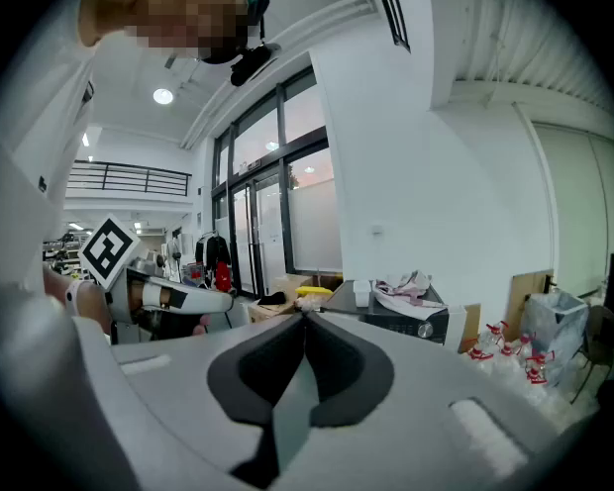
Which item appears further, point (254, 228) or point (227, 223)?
point (227, 223)

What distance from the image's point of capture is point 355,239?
4.884 ft

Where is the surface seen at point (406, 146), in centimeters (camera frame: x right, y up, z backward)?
(95.4, 93.7, -111.5)

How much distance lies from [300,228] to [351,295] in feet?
4.960

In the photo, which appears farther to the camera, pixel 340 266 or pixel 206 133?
pixel 206 133

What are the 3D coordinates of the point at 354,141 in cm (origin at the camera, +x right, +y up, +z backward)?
(51.2, 111.8, -137.6)

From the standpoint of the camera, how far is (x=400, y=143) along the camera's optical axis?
114.0cm

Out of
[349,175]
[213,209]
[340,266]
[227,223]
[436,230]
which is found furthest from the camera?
[213,209]

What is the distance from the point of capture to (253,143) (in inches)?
106.15

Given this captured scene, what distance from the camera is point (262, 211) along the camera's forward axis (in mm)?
2575

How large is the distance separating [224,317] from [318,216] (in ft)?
7.136

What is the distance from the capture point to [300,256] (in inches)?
88.12

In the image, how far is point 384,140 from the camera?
3.978ft

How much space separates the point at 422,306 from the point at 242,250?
307.4 centimetres

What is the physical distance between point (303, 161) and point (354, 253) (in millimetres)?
1593

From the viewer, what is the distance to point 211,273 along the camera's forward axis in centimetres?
277.4

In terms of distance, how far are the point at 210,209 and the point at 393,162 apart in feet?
13.500

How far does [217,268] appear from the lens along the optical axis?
2.724m

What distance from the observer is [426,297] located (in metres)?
0.616

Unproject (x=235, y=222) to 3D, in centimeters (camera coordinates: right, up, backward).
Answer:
(-157.6, 50.7, -307.2)

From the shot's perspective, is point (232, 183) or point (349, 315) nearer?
point (349, 315)

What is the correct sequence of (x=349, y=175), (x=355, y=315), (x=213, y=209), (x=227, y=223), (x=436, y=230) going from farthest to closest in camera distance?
(x=213, y=209)
(x=227, y=223)
(x=349, y=175)
(x=436, y=230)
(x=355, y=315)

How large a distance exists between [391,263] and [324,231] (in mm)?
966
